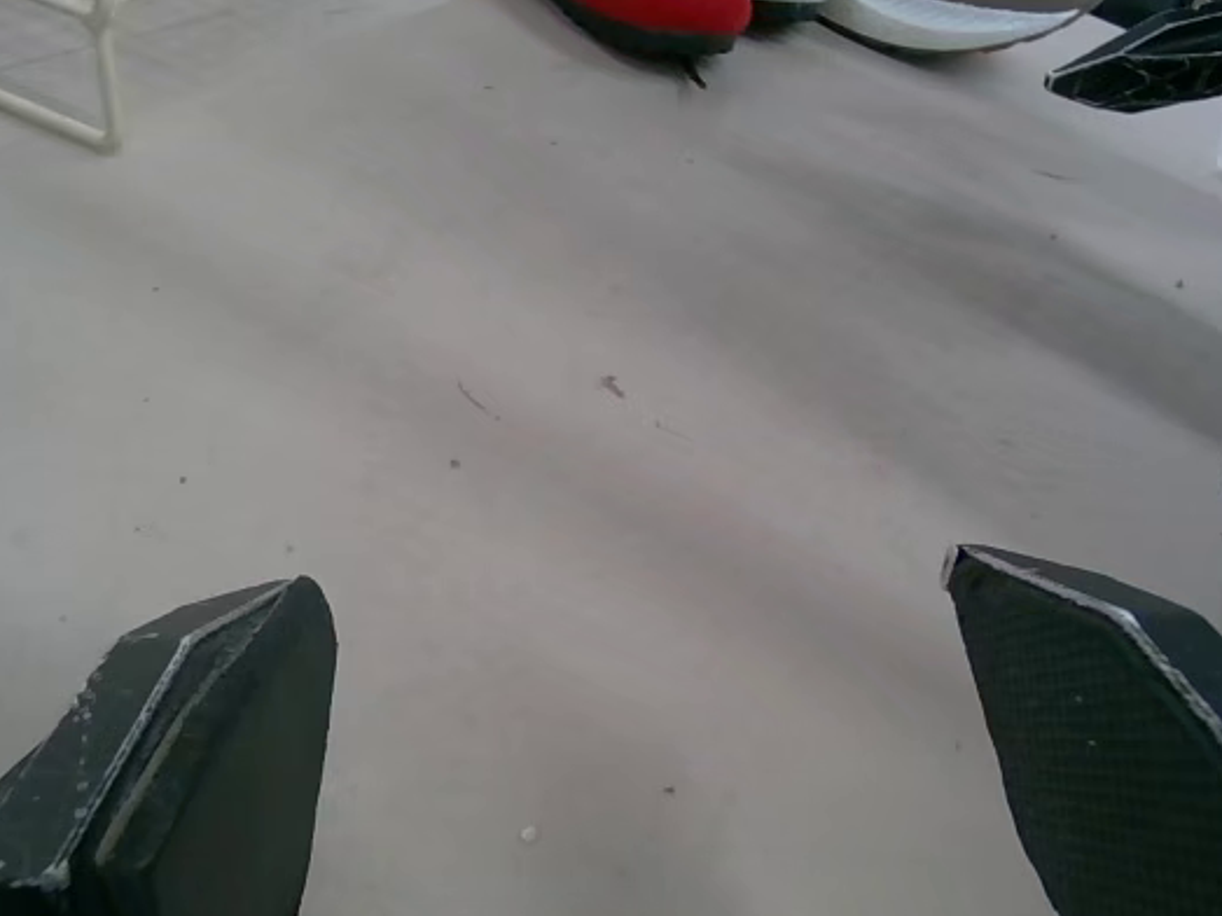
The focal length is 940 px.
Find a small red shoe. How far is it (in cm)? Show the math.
Position in the image: (692, 19)
Edge pixels: (571, 18), (748, 18)
Size in pixels = 748 - 571 = 177 px
Physical size ≈ 6.8 cm
Depth = focal length * physical size / size in pixels = 940 * 6.8 / 177 = 36.1 cm
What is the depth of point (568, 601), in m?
0.167
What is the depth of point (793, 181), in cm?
31.3
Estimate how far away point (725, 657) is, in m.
0.165
